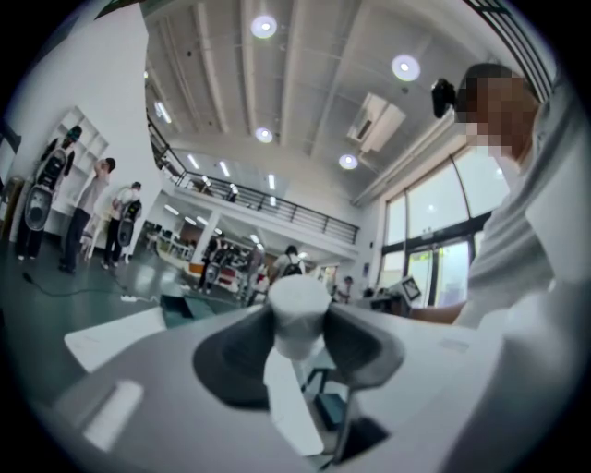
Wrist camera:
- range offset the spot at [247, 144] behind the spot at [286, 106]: 1.7m
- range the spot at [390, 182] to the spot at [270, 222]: 4.1m
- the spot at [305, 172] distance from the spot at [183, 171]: 5.4m
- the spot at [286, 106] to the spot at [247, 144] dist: 2.6m
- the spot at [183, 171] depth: 4.8m
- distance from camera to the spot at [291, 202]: 5.0m
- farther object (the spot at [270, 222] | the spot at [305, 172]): the spot at [305, 172]
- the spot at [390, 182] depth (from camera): 3.8m
